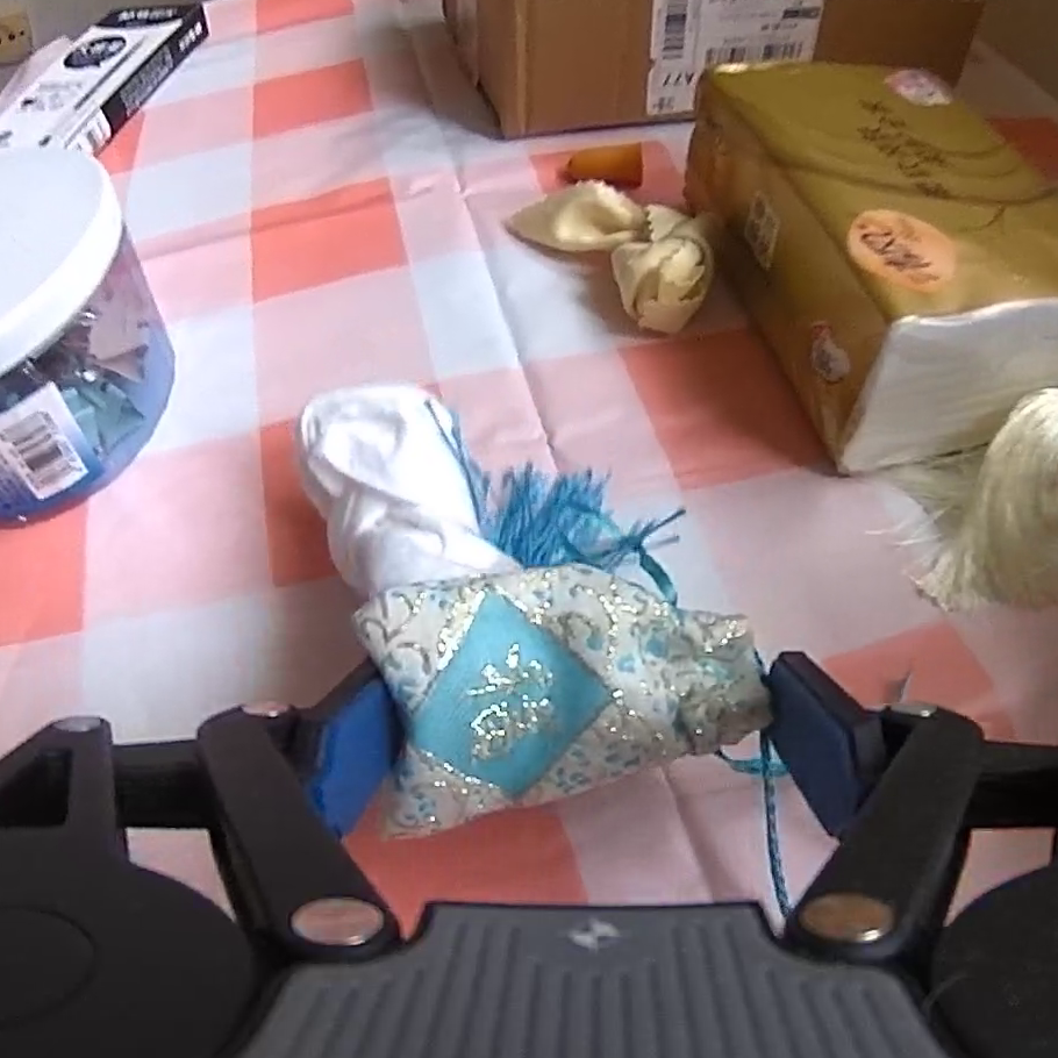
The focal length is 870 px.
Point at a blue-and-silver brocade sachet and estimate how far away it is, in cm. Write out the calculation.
Pixel: (557, 693)
Endpoints: (399, 713), (749, 626)
Size in pixels = √((749 − 399)² + (713 − 626)²) = 361 px
Physical size ≈ 5.9 cm
Depth = focal length × physical size / size in pixels = 870 × 5.9 / 361 = 14.2 cm
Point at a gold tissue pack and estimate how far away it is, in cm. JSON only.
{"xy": [906, 251], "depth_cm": 20.8}
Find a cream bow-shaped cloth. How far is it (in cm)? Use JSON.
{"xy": [627, 245], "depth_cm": 26.5}
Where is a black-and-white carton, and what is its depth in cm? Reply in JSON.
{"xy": [104, 71], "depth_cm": 34.7}
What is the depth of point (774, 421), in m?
0.251
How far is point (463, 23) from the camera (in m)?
0.358
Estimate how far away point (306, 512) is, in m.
0.227
